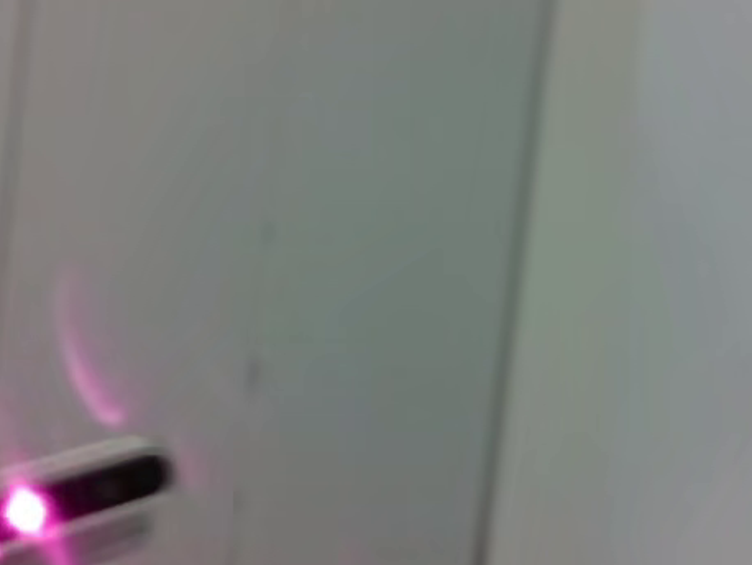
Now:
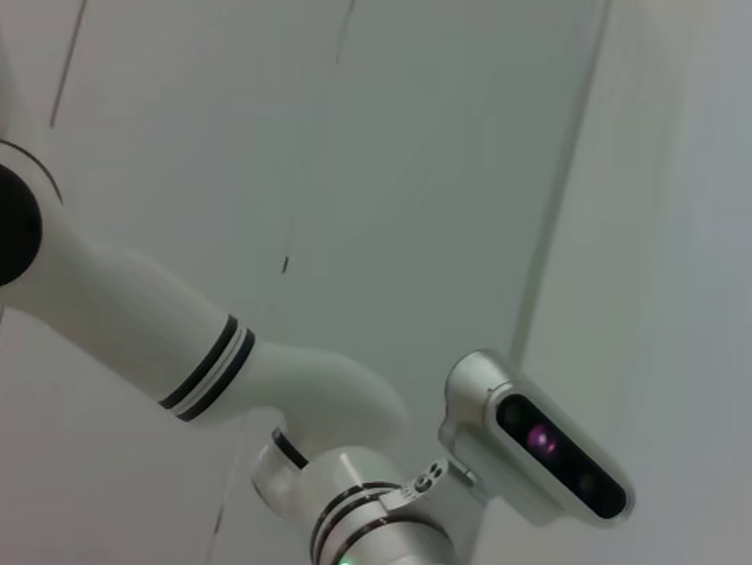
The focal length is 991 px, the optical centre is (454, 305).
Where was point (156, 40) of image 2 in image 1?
[108, 27]
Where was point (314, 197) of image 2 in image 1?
[293, 164]
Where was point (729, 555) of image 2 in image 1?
[746, 471]
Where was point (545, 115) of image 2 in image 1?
[514, 43]
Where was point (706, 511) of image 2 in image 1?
[718, 429]
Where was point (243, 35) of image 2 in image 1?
[195, 8]
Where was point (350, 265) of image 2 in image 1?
[340, 226]
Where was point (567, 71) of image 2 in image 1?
out of view
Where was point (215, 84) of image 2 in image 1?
[175, 63]
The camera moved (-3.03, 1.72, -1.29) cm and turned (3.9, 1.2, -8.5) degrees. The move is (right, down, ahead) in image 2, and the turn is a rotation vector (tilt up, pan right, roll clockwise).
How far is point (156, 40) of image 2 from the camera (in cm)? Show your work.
Same point in image 1: (108, 27)
Lens distortion: small
With the camera's turn undone = (108, 27) rotated by (-3.9, -1.2, 8.5) degrees = (131, 48)
Parallax in x = 131 - 156 = -25 px
Pixels from centre = 131 - 454 = -323 px
Depth = (focal length · move right - pixels from centre · move ahead) / parallax = (991 · (-3.03) - (-323) · (-1.29)) / (-25) = (-3002.73 - 416.67) / (-25) = -3419.4 / (-25) = 136.8 cm
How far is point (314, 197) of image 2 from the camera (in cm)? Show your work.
Same point in image 1: (293, 164)
Lens distortion: small
With the camera's turn undone = (293, 164) rotated by (-3.9, -1.2, 8.5) degrees = (291, 208)
Parallax in x = 291 - 314 = -23 px
Pixels from centre = 291 - 454 = -163 px
Depth = (focal length · move right - pixels from centre · move ahead) / parallax = (991 · (-3.03) - (-163) · (-1.29)) / (-23) = (-3002.73 - 210.27) / (-23) = -3213 / (-23) = 139.7 cm
